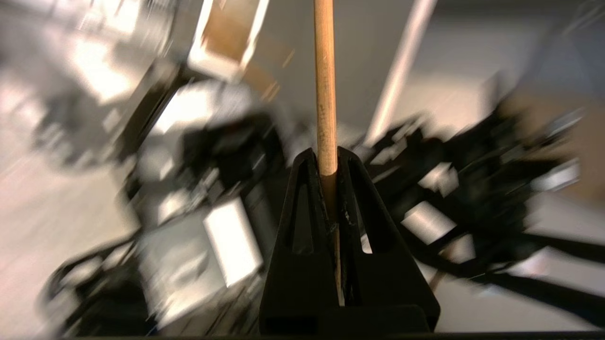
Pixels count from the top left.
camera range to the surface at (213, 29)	41 centimetres
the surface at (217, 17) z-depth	40 centimetres
